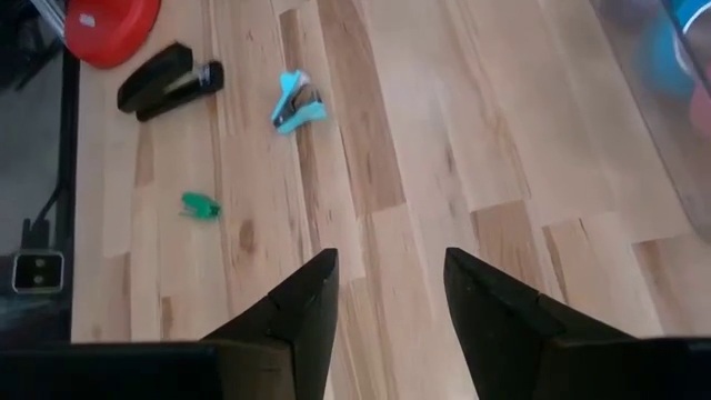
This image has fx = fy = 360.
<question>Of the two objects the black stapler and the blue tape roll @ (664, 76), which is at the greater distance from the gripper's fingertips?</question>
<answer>black stapler</answer>
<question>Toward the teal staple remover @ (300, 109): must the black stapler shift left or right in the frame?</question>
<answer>right</answer>
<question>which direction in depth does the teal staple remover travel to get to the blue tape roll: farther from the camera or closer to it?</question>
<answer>closer</answer>
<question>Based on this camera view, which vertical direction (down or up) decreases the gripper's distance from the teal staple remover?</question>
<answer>up</answer>
